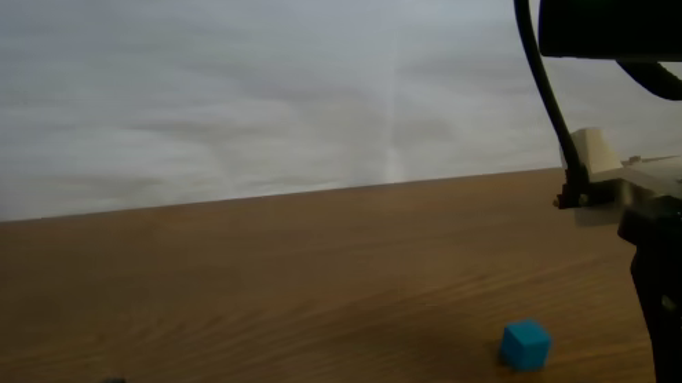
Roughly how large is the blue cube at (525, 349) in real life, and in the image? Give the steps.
Physical size ≈ 3.9 cm
Edges: (525, 320), (525, 369)
Apparent size = 369 - 320 = 49 px
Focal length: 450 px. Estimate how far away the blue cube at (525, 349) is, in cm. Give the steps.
Distance = focal length · physical size / apparent size = 450 · 3.9 / 49 = 35.8 cm
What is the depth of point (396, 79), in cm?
61.1
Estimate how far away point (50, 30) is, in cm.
48.7
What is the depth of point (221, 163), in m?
0.609
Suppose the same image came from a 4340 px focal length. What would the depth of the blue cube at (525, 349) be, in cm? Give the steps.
Distance = focal length · physical size / apparent size = 4340 · 3.9 / 49 = 345.4 cm
